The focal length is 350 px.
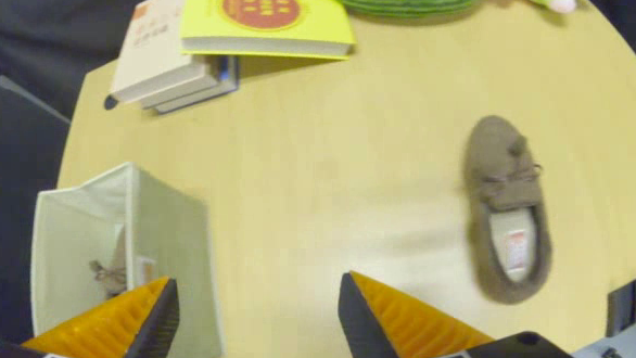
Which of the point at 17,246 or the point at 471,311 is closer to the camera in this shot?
the point at 471,311

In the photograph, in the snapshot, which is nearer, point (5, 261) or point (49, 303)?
point (49, 303)

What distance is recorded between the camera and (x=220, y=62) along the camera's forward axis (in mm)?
538

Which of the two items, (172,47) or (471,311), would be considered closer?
(471,311)

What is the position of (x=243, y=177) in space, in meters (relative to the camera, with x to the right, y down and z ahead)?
(-0.107, -0.002, 0.501)

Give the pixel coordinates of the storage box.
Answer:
[126,255]

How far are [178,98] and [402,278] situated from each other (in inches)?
18.52

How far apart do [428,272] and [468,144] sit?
0.630 feet

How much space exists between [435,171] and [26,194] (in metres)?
1.118

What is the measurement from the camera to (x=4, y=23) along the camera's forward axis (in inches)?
20.48

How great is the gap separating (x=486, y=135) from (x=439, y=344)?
350mm

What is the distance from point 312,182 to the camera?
0.469 meters

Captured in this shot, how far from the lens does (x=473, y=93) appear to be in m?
0.453

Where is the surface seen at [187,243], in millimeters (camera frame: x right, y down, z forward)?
(-161, 97, 415)

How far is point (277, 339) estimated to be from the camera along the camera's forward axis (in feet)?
1.278

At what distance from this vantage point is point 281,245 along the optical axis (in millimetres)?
442

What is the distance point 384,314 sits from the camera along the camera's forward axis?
0.119 meters

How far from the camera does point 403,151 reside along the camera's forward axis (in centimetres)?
45.3
